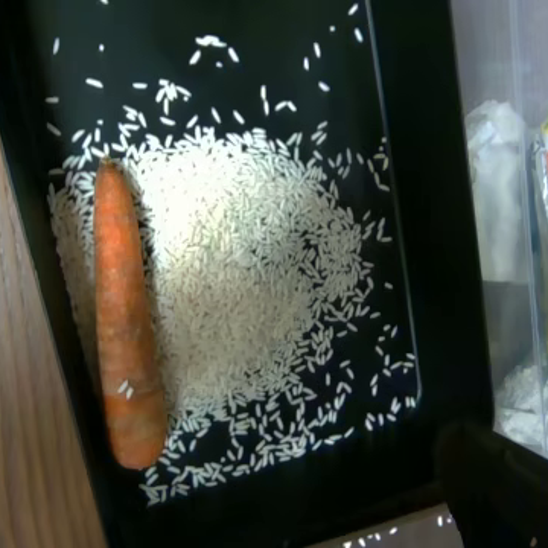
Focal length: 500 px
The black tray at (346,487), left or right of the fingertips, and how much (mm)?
78 millimeters right
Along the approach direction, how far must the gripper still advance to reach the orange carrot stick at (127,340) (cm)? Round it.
approx. 10 centimeters
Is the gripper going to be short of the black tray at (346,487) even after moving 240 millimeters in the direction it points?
no
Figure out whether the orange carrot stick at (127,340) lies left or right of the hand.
left
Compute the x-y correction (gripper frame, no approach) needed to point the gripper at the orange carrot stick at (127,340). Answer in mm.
30 millimeters left / 41 millimeters down
